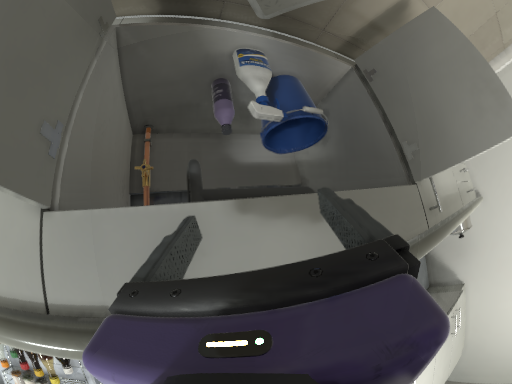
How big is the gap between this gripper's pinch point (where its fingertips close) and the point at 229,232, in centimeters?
10.2

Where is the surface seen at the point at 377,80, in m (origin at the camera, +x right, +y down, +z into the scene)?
(0.421, -0.387, 0.575)

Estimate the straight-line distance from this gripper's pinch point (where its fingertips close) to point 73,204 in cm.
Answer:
31.7

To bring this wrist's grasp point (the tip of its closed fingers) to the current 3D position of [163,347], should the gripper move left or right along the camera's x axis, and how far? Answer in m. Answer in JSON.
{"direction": "left", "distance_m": 0.027}

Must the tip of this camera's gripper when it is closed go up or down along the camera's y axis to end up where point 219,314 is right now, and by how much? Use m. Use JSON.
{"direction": "down", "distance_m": 0.017}

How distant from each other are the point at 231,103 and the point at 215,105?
5.1 cm

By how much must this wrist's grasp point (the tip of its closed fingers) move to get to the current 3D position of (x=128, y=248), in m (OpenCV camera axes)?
(-0.158, 0.049, 0.035)

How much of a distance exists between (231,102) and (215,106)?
5.3cm

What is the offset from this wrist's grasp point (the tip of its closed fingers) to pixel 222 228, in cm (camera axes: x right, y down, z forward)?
(-4.5, 2.8, 8.7)

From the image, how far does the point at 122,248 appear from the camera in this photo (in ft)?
0.710

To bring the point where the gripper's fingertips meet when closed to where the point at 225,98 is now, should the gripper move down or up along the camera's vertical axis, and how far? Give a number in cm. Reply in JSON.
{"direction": "up", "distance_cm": 31.6}

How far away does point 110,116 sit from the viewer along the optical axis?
0.467m

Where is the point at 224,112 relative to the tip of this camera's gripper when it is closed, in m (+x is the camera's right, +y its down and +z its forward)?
(-0.097, -0.263, 0.422)

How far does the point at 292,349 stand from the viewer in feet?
0.125

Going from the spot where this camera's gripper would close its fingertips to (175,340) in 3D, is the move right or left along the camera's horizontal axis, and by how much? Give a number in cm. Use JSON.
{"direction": "left", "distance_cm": 2.4}

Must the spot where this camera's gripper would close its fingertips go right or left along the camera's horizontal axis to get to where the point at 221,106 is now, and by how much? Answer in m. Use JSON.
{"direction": "left", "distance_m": 0.108}

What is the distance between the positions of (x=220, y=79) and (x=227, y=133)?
210 mm

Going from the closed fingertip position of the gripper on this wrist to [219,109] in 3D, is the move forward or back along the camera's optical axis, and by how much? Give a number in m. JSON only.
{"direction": "forward", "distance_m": 0.422}

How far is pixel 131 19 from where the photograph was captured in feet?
1.412

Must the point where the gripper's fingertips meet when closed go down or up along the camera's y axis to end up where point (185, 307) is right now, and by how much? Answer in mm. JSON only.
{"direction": "down", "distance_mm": 18}
